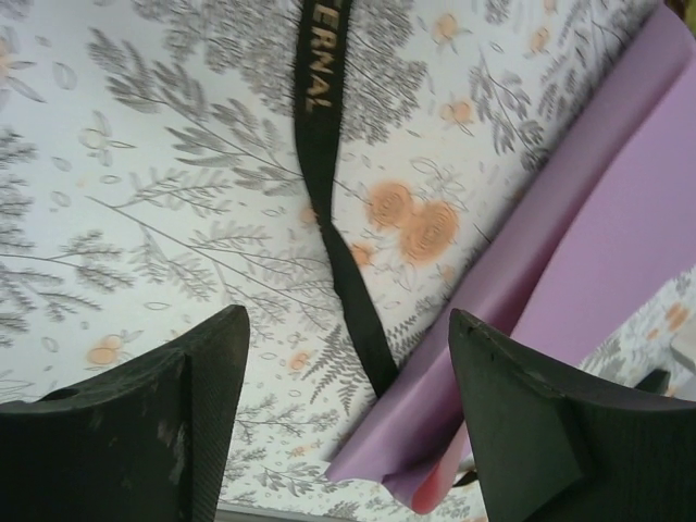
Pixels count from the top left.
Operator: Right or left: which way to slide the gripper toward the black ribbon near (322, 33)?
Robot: left
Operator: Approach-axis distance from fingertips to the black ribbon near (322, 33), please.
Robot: 0.121 m
